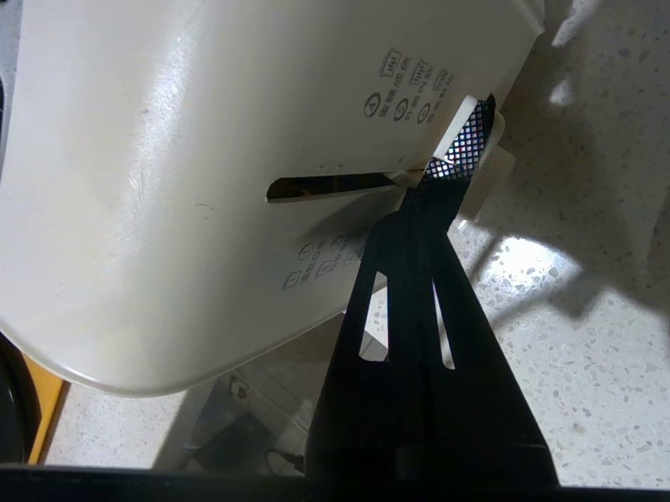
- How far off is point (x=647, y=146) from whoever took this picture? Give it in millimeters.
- approximately 165 millimeters
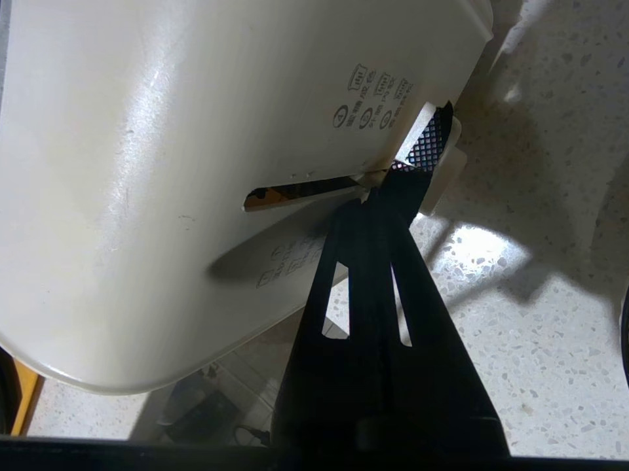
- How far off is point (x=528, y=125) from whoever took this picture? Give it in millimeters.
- approximately 176 millimeters
